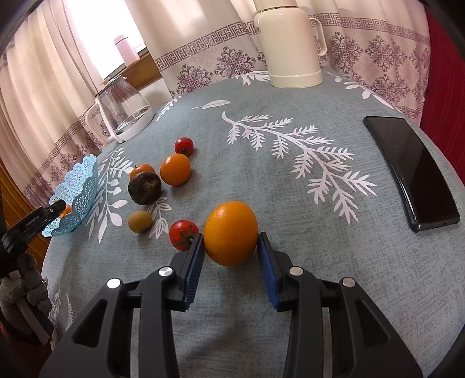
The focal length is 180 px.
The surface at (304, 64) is 1.8 in above the tabletop.
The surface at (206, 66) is 2.5 in above the tabletop.
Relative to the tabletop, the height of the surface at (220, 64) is 2.0 in.
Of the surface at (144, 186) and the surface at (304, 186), the surface at (304, 186) is lower.
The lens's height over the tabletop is 5.0 in.
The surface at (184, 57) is 5.0 in above the tabletop.
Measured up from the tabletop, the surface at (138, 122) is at 0.7 in.
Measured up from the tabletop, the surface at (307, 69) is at 1.2 in.
